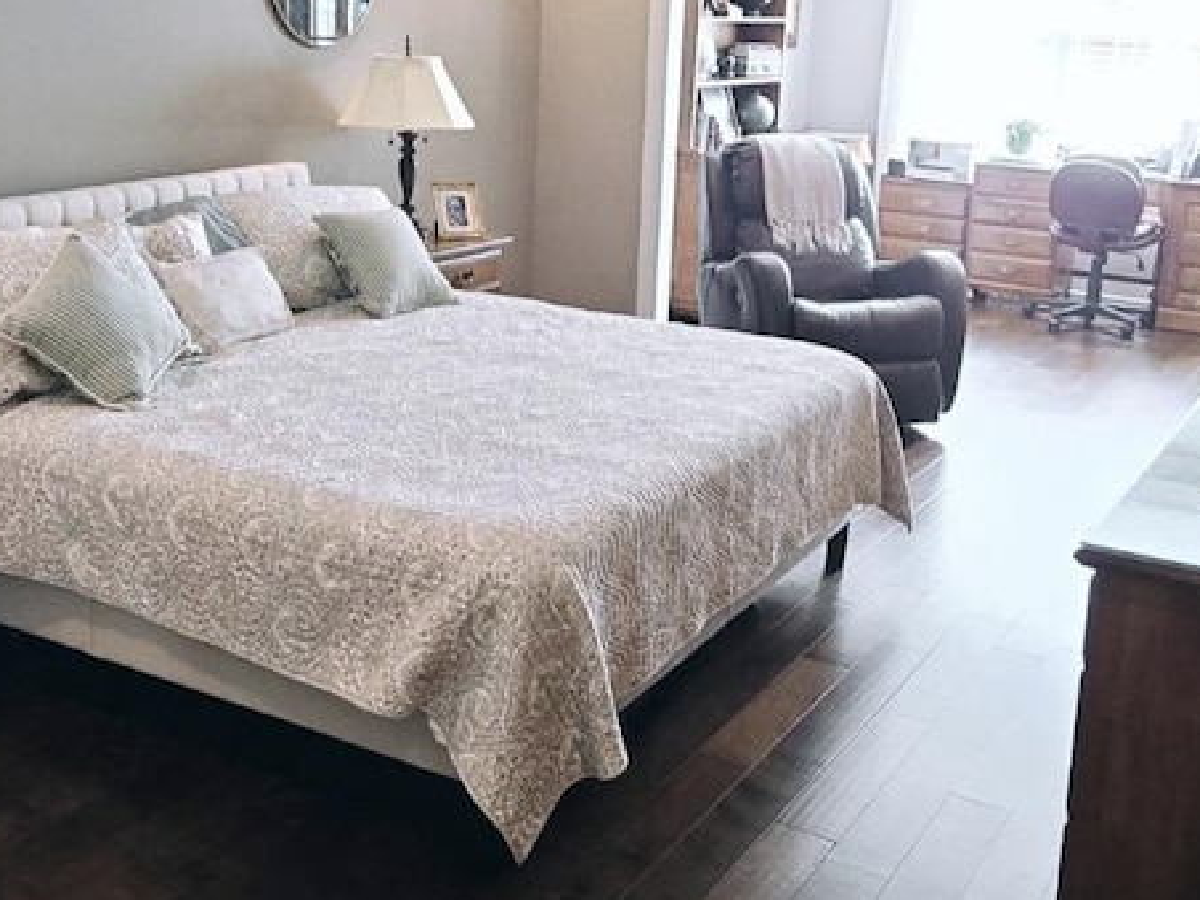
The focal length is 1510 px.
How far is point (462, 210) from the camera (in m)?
5.492
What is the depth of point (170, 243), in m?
4.016
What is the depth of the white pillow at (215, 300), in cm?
392.5
